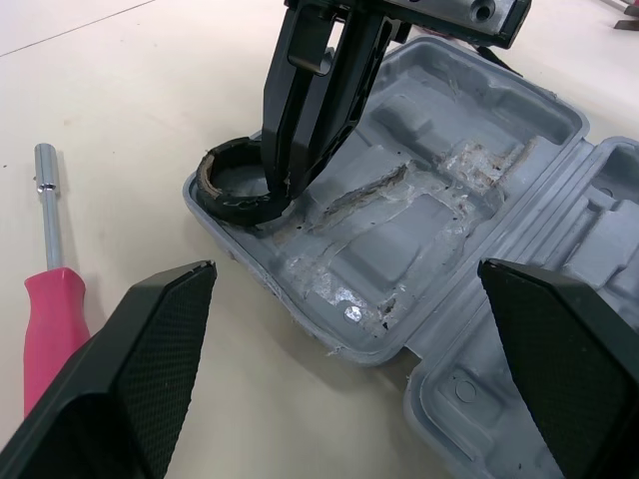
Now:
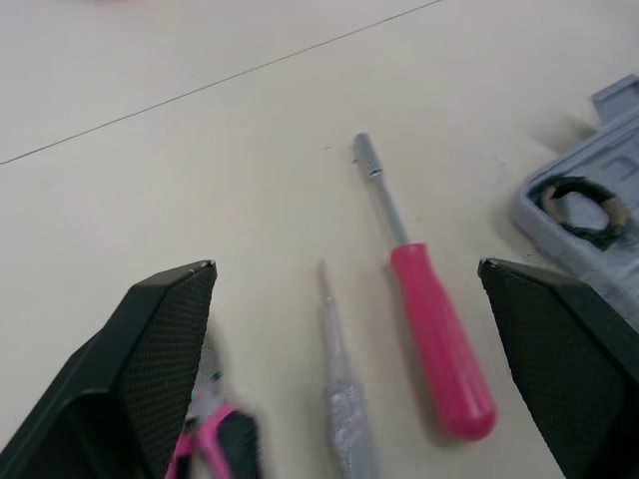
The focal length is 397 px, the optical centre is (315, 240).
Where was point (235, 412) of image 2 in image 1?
out of view
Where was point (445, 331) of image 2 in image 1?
hidden
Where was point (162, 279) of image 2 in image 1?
on the gripper
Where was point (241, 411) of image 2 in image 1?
out of view
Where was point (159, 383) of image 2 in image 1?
on the gripper
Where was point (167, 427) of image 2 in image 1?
on the gripper
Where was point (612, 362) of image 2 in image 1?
on the gripper
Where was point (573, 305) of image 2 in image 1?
on the gripper
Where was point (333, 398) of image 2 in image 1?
out of view
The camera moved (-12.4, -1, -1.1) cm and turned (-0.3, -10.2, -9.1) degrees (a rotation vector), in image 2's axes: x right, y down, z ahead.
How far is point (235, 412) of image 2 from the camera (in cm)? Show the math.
Match in image 1: out of view, so can't triangulate
Depth by eye ≈ 16.7 cm
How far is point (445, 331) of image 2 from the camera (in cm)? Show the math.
Match in image 1: hidden, so can't triangulate
Depth by eye ≈ 17.9 cm
